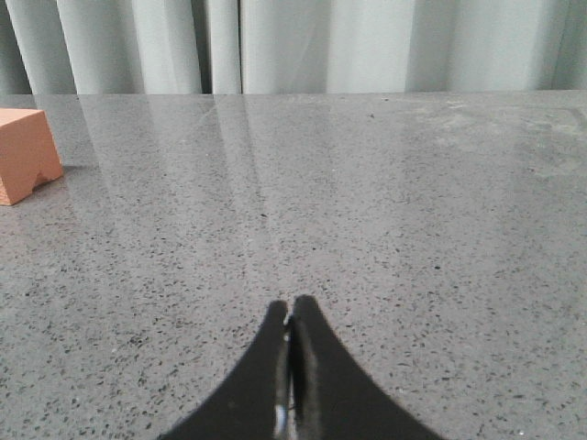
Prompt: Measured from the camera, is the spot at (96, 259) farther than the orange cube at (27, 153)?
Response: nope

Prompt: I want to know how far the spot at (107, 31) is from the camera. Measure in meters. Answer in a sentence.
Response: In this image, the depth of the spot at (107, 31) is roughly 0.66 m.

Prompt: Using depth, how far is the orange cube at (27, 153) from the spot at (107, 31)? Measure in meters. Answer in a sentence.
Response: The vector from the orange cube at (27, 153) to the spot at (107, 31) has a length of 0.36 m.

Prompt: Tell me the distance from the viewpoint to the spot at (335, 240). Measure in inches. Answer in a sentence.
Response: Relative to the camera, the spot at (335, 240) sits at a depth of 12 in.

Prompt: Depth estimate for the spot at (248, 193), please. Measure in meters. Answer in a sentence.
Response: From the lens, the spot at (248, 193) is about 0.36 m away.

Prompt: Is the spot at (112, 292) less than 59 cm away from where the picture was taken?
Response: yep

